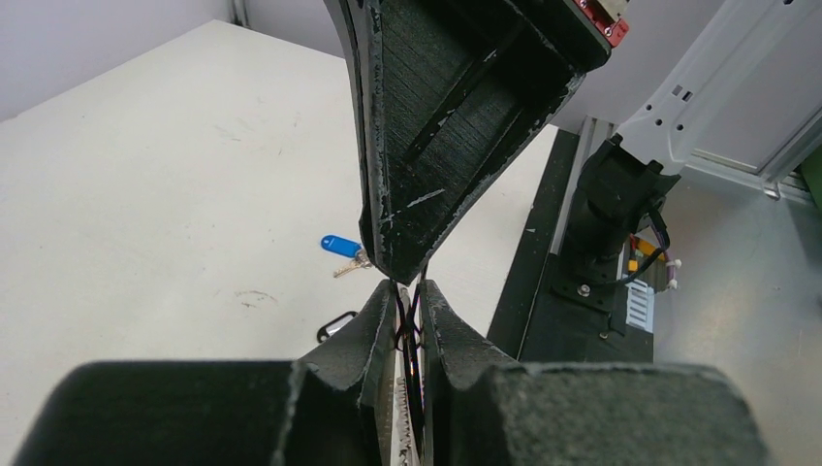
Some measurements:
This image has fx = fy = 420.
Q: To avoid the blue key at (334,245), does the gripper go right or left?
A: right
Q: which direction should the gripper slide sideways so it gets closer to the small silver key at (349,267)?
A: left
